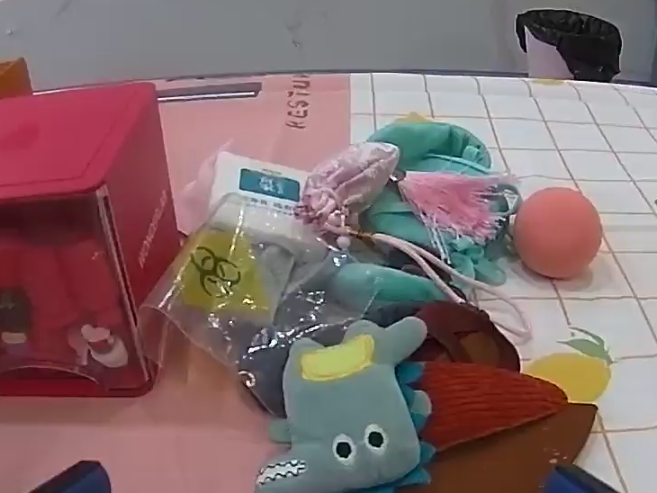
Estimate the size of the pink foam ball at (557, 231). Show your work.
Real size ≈ 5.4 cm
Edge pixels: (557, 186), (557, 278)
Apparent size = 278 - 186 = 92 px
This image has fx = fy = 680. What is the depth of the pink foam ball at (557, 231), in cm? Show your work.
Depth = focal length * real size / apparent size = 680 * 5.4 / 92 = 39.9 cm
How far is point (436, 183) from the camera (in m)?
0.41
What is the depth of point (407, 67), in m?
1.74
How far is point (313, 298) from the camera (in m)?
0.33
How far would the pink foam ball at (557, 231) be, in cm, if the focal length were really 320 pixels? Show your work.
Depth = focal length * real size / apparent size = 320 * 5.4 / 92 = 18.8 cm
